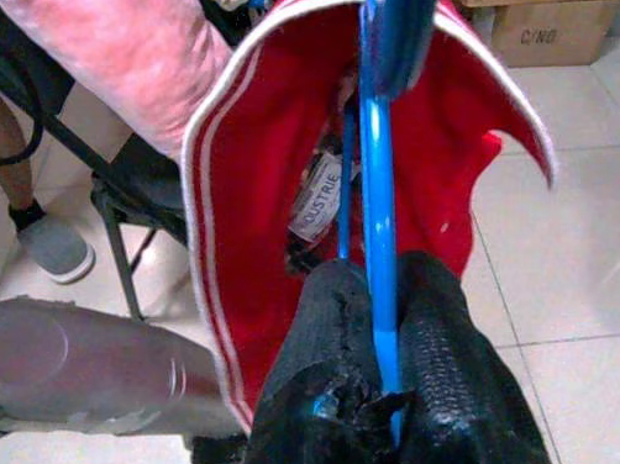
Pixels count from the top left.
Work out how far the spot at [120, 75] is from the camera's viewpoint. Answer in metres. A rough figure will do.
0.65 m

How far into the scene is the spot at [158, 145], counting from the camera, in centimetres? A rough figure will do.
75 cm

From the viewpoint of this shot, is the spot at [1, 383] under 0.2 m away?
no

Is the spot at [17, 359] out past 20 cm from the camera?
yes

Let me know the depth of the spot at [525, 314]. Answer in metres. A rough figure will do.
1.01 m

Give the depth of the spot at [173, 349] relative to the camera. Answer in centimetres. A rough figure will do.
44 cm

